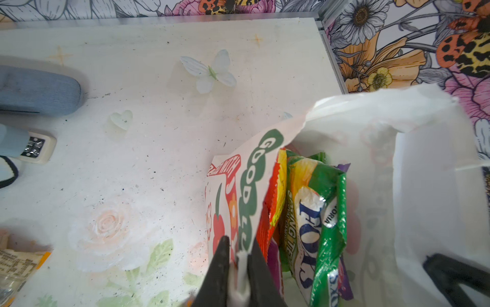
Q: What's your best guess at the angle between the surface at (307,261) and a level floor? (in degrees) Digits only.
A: 79
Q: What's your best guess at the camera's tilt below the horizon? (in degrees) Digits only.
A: 69
